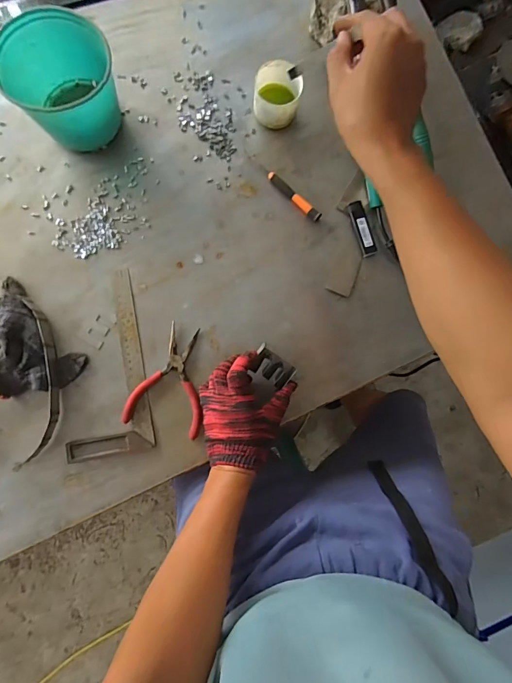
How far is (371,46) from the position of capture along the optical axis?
0.327 meters

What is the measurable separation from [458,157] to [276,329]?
1.254ft

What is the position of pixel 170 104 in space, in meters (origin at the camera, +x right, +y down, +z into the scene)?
(-0.124, -0.346, 0.563)

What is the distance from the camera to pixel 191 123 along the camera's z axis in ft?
1.846

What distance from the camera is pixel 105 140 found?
0.535 m

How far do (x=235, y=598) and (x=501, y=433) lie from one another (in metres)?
0.340

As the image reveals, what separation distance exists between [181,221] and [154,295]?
114mm

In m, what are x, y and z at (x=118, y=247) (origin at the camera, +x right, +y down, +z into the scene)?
(-0.194, -0.133, 0.544)

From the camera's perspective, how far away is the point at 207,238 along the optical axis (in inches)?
21.79

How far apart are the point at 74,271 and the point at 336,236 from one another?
37.7cm

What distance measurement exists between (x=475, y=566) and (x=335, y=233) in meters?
0.836

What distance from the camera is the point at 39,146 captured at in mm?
543

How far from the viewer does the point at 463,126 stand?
590mm

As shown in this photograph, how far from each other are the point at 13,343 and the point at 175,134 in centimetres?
36.6

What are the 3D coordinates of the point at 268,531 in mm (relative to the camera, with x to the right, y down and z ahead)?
(16, 244, 494)

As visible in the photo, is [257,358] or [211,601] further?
[257,358]

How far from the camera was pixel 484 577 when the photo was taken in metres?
0.861

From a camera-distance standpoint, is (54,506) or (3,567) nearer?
(54,506)

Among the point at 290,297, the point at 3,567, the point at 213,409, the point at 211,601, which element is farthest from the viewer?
the point at 3,567

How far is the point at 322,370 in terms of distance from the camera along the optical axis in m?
0.556

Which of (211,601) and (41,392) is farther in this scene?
(41,392)

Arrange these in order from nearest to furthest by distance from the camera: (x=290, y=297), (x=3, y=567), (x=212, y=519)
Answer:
1. (x=212, y=519)
2. (x=290, y=297)
3. (x=3, y=567)

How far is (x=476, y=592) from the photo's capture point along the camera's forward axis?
33.83 inches
